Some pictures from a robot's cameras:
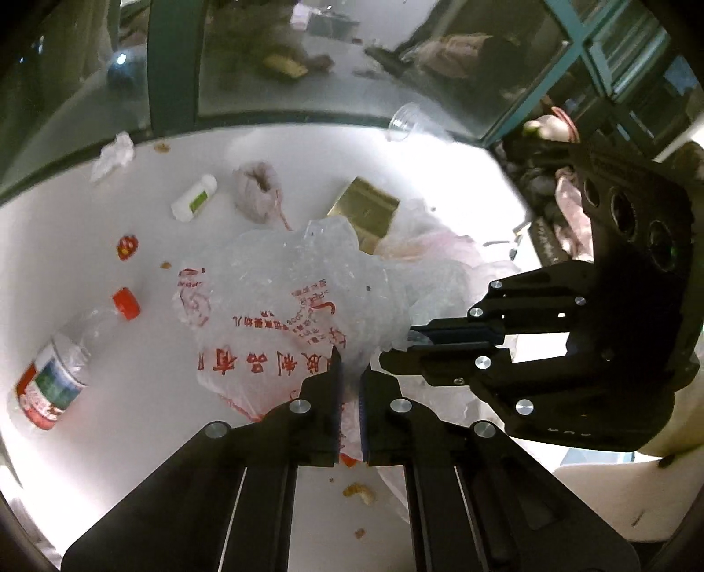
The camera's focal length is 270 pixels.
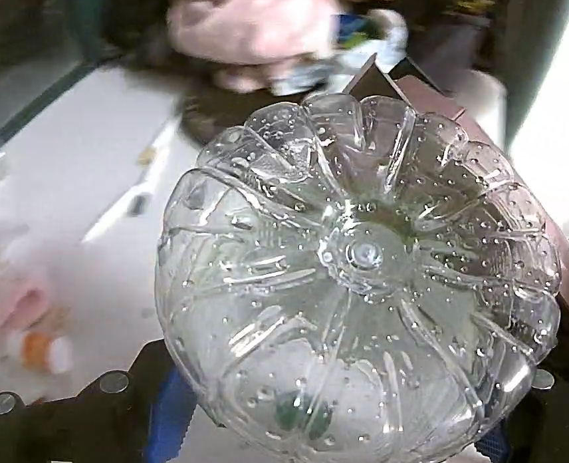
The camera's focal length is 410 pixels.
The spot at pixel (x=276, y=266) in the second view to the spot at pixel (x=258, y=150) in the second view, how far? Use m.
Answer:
I get 0.030 m.
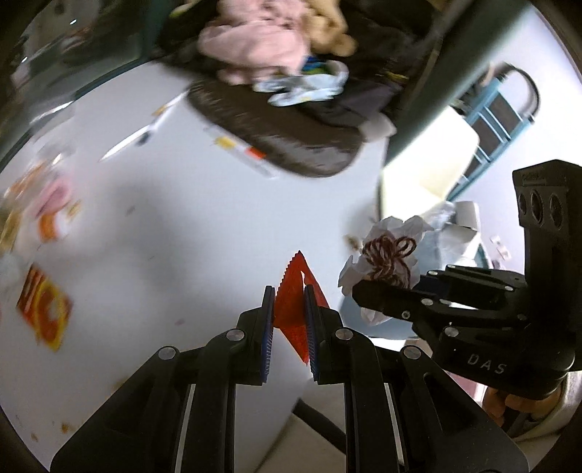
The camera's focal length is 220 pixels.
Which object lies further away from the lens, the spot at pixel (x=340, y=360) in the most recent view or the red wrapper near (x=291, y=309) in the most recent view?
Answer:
the red wrapper near (x=291, y=309) in the most recent view
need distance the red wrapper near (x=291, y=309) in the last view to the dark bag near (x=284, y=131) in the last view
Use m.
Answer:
Close to 0.364 m.
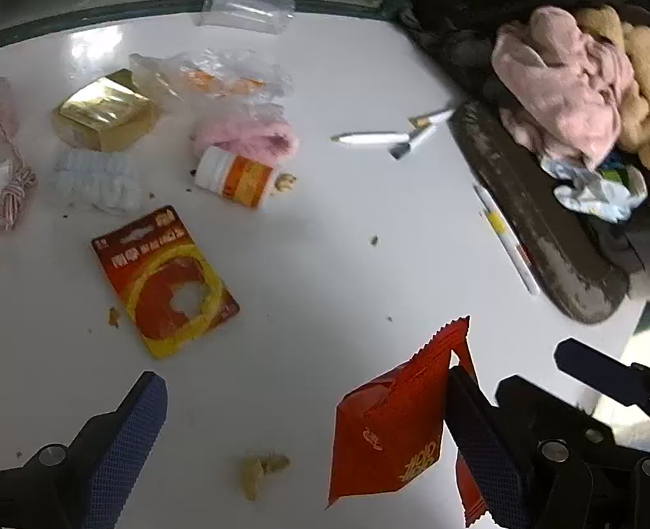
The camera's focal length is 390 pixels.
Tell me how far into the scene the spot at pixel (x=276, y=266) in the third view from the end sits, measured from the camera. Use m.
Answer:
Estimated at 0.087 m.
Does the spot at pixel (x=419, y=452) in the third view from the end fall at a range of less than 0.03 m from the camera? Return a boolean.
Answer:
False
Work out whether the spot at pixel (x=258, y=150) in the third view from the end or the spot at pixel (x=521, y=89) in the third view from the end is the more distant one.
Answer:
The more distant is the spot at pixel (x=521, y=89) in the third view from the end.
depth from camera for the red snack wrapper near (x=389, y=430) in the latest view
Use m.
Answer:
0.107 m, roughly.
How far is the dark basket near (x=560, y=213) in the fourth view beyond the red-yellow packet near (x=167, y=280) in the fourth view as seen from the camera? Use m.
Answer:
by 0.220 m
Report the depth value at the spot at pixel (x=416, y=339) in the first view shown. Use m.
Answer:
About 0.132 m.
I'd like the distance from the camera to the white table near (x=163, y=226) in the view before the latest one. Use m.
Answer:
Around 0.278 m.
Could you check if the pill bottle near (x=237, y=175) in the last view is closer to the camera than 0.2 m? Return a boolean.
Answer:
False
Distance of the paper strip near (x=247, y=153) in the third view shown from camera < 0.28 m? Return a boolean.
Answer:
False
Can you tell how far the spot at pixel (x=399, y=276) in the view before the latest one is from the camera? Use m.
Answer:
0.121 m from the camera.
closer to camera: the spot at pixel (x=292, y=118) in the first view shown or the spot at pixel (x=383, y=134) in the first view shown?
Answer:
It's the spot at pixel (x=292, y=118) in the first view shown.
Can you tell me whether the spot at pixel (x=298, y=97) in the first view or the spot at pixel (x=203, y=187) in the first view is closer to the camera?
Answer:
Going with the spot at pixel (x=203, y=187) in the first view.
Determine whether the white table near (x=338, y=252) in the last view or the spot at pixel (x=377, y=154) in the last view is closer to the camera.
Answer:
That's the white table near (x=338, y=252) in the last view.
